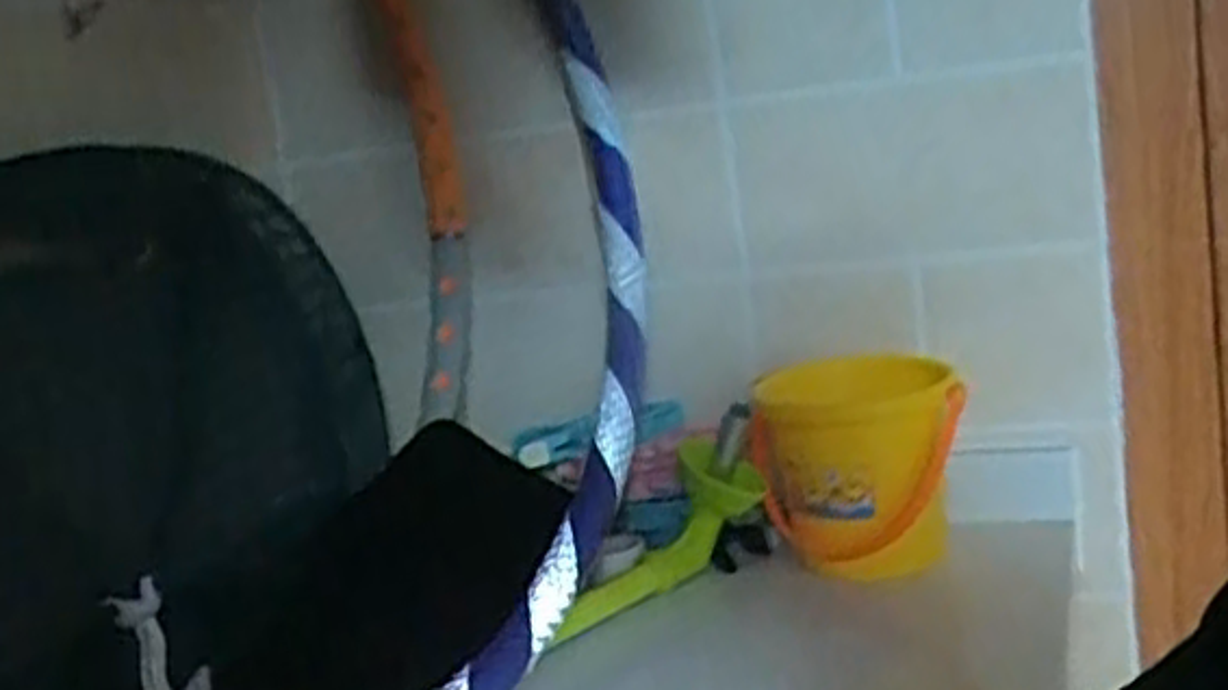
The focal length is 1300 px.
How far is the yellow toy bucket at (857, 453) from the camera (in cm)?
103.2
